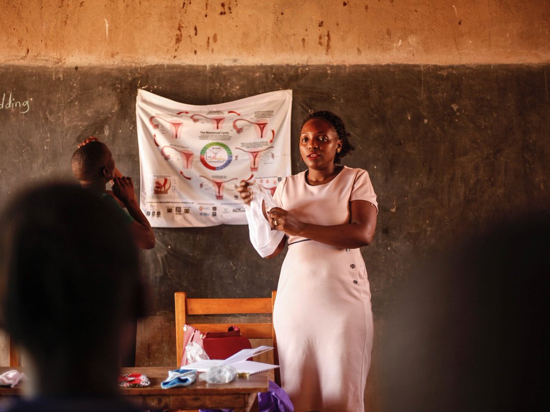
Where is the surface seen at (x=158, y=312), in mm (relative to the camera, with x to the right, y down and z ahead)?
(-719, 660, 3116)

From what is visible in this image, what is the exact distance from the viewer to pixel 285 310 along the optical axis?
2.26 m

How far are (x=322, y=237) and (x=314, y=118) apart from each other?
0.62m

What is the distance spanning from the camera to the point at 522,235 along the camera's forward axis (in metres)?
3.10

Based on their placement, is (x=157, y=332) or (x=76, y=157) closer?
(x=76, y=157)

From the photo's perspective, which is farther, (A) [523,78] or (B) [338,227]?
(A) [523,78]

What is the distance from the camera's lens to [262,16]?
10.4 ft

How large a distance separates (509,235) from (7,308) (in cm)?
307

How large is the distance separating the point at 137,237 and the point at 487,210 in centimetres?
208

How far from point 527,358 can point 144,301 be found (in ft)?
9.75

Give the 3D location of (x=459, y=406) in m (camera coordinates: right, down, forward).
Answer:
(1.09, 1.19, 3.02)

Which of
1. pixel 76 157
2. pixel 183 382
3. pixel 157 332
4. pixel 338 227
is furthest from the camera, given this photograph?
pixel 157 332

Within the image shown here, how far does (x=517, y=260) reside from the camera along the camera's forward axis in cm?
307

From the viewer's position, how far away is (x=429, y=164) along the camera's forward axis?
3139 millimetres

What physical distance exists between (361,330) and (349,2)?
207 cm

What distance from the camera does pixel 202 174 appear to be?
10.4 ft

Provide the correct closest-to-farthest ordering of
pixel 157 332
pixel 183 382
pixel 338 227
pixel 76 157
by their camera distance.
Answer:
pixel 183 382 → pixel 338 227 → pixel 76 157 → pixel 157 332

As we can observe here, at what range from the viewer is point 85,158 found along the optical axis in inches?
104

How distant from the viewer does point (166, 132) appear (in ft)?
10.4

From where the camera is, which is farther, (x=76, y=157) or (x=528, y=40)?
(x=528, y=40)

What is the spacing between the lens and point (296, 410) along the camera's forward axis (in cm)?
219

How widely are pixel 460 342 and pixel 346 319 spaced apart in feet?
4.06

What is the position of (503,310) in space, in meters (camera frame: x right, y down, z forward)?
(1.36, 0.62, 3.04)
